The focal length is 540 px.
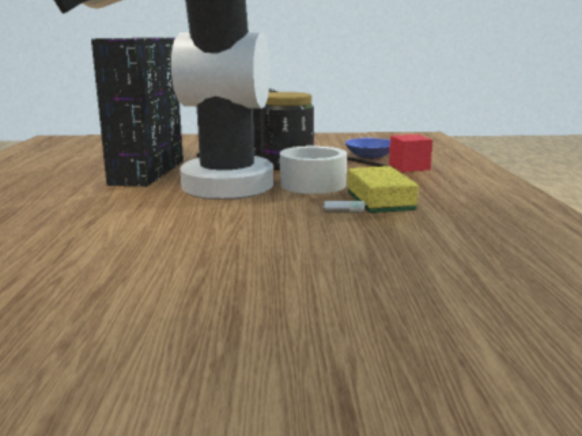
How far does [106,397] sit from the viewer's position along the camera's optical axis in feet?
1.129

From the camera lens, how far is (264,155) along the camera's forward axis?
34.92 inches

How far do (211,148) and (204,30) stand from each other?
155mm

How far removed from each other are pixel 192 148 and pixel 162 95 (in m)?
0.225

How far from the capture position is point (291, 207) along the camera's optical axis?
0.700m

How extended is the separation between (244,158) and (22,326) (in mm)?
389

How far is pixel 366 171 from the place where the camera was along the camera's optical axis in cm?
73.3

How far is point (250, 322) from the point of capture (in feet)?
1.399

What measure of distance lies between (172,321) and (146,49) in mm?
477

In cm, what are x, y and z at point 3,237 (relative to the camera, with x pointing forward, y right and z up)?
(60.9, -31.5, -2.0)

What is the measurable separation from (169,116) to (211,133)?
0.170 meters

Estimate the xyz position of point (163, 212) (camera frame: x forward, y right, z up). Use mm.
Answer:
(684, -158, 7)

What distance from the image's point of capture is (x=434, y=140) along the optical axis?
1.120 m

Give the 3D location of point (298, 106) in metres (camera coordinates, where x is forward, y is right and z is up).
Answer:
(0.850, 0.012, 0.177)

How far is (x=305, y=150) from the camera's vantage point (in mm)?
822

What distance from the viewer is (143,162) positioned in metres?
0.783

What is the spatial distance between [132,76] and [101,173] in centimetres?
19.9

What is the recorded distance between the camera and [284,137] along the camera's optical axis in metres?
0.857
